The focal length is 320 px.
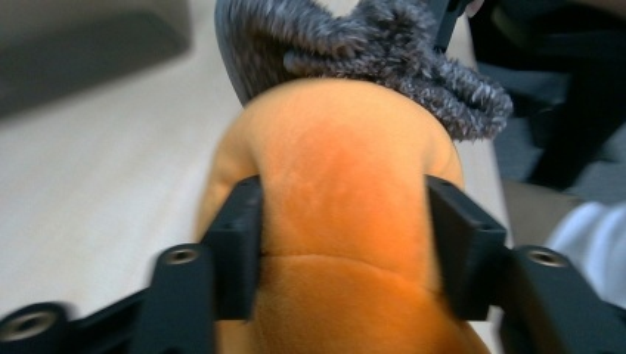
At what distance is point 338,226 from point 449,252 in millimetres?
28

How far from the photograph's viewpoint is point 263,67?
0.128 meters

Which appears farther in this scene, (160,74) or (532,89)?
(532,89)

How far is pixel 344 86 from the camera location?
99mm

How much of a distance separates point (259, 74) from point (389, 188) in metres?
0.079

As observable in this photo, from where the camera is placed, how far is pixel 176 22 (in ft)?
1.038

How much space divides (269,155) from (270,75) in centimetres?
5.1

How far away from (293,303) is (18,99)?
0.985 feet

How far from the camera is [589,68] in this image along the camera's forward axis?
33.1 cm

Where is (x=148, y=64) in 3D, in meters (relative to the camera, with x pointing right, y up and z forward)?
(-0.149, 0.103, 0.291)

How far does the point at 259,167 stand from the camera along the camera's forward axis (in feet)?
0.314

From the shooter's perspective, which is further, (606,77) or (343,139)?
(606,77)

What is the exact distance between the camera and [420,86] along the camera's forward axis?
0.114 meters

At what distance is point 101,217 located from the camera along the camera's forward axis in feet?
0.643

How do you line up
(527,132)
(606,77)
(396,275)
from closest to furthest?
(396,275) < (606,77) < (527,132)

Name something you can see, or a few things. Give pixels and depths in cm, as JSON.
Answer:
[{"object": "grey fabric", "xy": [384, 67], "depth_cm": 10.6}, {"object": "orange toy", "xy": [332, 170], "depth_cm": 8.6}]

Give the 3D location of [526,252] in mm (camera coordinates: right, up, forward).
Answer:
(45, -16, 67)

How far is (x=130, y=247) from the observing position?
0.185 m
